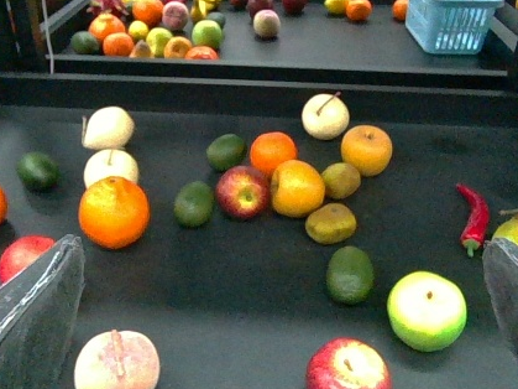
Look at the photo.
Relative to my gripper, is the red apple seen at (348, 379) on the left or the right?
right

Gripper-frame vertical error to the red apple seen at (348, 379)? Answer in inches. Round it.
down 14 in

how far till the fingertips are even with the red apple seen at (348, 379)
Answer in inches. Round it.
about 8 in

